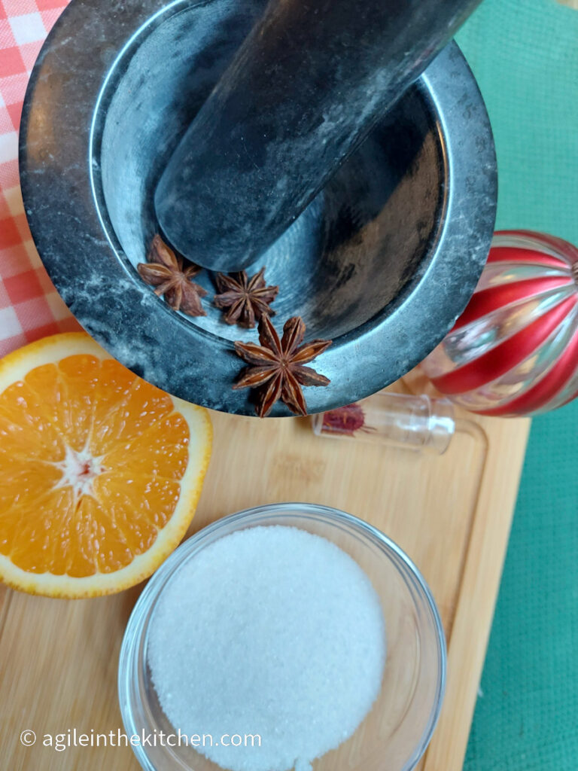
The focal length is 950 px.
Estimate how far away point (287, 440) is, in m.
0.340
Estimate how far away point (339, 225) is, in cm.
30.6
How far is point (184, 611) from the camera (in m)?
0.333
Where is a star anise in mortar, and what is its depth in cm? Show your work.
Position in the image: (281, 365)
Edges: (263, 417), (293, 316)
Span in pixels = sqrt((293 - 263)**2 + (417 - 316)**2) = 105 px
Actual span ~ 2.9 cm
Distance from the camera = focal length * actual span / span in pixels = 950 * 2.9 / 105 = 26.2 cm
